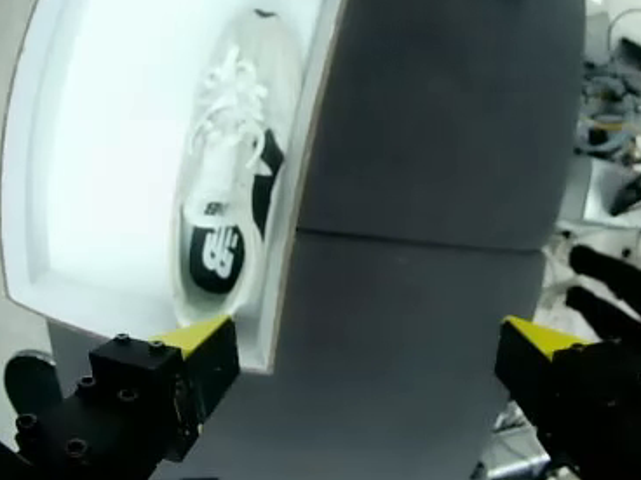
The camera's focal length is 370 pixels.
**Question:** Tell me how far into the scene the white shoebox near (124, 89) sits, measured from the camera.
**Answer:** 330 millimetres

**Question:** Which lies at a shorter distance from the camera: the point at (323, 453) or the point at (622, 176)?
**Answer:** the point at (323, 453)

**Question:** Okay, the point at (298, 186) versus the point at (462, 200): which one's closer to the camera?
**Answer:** the point at (298, 186)

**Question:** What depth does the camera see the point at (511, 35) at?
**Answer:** 362 millimetres

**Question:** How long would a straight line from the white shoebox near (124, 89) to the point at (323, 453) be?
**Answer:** 544 millimetres

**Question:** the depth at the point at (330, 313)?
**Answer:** 429 millimetres

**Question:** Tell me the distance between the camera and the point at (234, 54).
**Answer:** 274 millimetres

